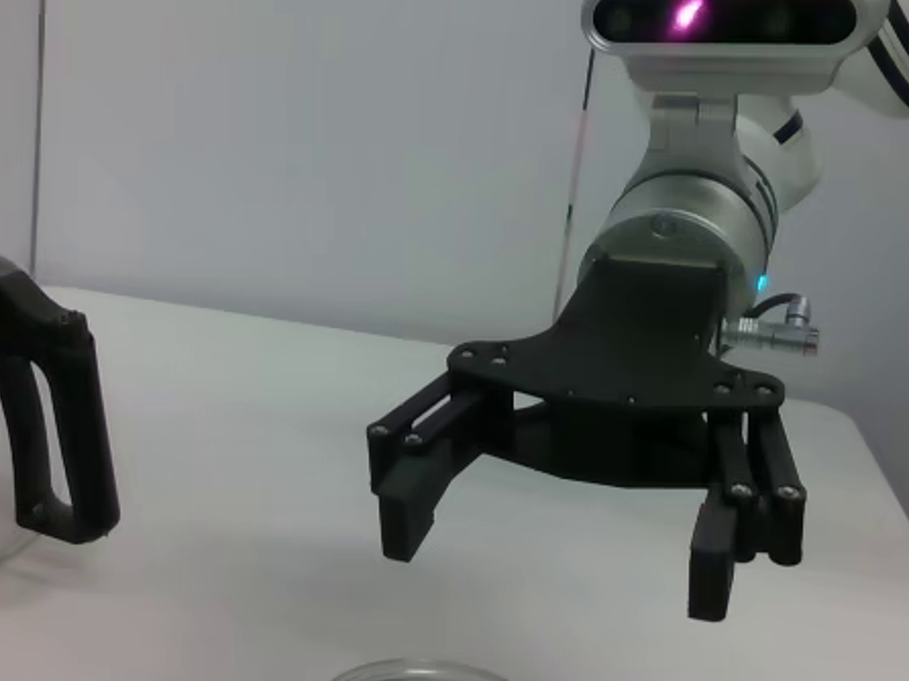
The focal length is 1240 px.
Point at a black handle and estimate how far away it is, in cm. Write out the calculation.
Position in the image: (25, 329)
Opposite edges: (15, 267), (83, 542)
Span in pixels = √((83 - 15)² + (542 - 267)²) = 283 px
Real span ≈ 11.2 cm
Depth = focal length · real span / span in pixels = 1240 · 11.2 / 283 = 49.1 cm
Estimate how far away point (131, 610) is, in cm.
48.6
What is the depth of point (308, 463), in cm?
64.2
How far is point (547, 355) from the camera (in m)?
0.366
